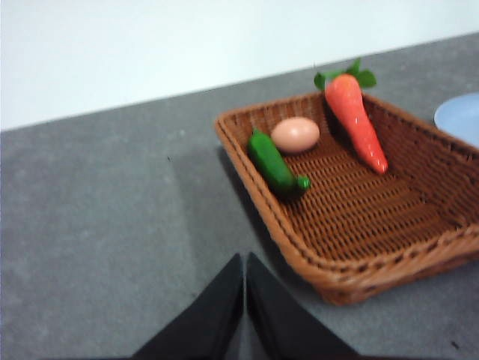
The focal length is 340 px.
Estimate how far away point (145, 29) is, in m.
0.648
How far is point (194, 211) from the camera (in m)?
0.370
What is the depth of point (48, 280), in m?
0.310
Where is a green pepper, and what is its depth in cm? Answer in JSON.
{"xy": [263, 153], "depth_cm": 37.5}
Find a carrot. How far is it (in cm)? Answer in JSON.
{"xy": [343, 94], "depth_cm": 40.3}
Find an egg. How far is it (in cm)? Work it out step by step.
Position in the image: (295, 135)
Edges: (271, 135), (319, 135)
Size in pixels = 319 − 271 = 48 px
True size ≈ 5.7 cm
Depth = focal length × true size ÷ size in pixels = 340 × 5.7 ÷ 48 = 40.4 cm
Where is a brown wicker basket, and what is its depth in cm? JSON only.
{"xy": [367, 232], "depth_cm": 29.6}
